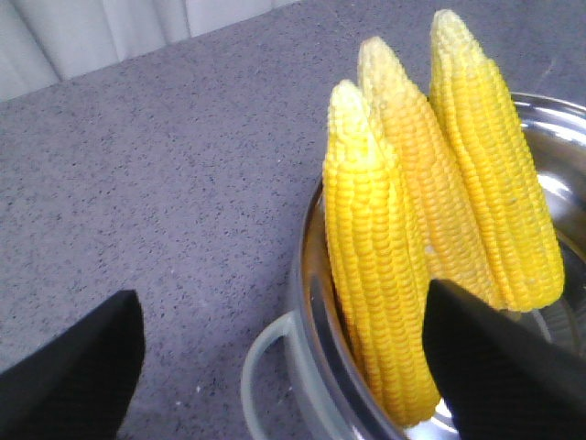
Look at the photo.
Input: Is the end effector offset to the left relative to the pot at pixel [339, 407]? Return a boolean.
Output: true
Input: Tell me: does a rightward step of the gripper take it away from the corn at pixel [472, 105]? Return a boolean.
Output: false
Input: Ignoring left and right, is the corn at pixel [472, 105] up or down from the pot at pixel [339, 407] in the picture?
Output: up
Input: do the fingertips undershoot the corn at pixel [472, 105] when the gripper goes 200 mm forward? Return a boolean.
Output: false
